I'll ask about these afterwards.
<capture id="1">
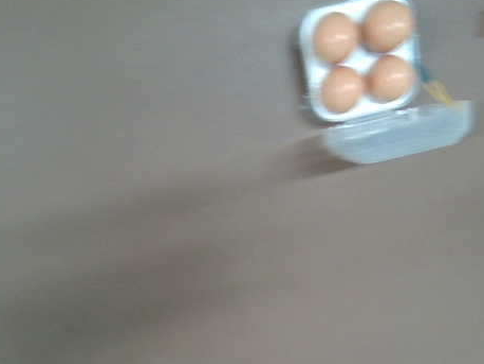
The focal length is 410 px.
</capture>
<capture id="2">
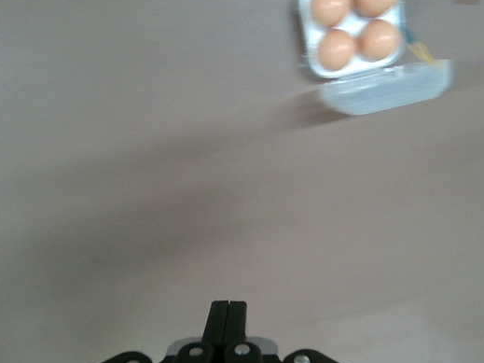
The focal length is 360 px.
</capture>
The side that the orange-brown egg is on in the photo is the right.
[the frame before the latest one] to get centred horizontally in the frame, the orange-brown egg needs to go left.
